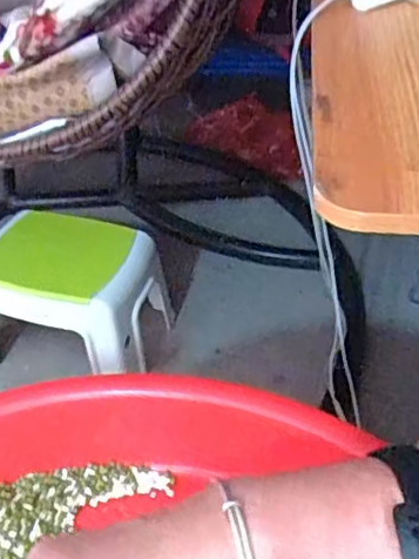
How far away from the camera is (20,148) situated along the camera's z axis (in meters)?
0.757

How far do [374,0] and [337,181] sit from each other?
1.066ft

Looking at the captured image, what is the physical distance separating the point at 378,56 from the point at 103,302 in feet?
1.979

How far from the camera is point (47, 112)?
2.400ft

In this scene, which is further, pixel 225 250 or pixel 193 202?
pixel 193 202

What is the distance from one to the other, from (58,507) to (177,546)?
0.665 feet

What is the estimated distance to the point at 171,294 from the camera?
4.324 ft

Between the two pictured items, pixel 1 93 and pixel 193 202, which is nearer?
pixel 1 93

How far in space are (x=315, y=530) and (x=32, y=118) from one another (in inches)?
22.29

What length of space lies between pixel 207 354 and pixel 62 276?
0.982ft

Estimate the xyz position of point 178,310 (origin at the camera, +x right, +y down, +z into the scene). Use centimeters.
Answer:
(-5.8, 5.8, 131.4)

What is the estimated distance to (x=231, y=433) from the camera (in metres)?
0.474

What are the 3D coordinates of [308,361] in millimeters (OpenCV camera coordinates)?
(167, 138, 1207)

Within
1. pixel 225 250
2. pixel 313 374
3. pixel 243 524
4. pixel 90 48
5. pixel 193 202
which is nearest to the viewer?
pixel 243 524

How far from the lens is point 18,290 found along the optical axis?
42.67 inches

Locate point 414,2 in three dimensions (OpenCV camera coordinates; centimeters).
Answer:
(20.3, -27.3, 67.7)

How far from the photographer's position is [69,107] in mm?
727

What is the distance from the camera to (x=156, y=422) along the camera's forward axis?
1.604ft

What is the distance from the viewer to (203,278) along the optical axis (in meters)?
1.371

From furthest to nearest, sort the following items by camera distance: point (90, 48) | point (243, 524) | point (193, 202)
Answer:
1. point (193, 202)
2. point (90, 48)
3. point (243, 524)

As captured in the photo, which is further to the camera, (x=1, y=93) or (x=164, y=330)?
(x=164, y=330)

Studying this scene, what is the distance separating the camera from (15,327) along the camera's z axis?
4.017 feet

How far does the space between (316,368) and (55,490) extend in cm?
76.4
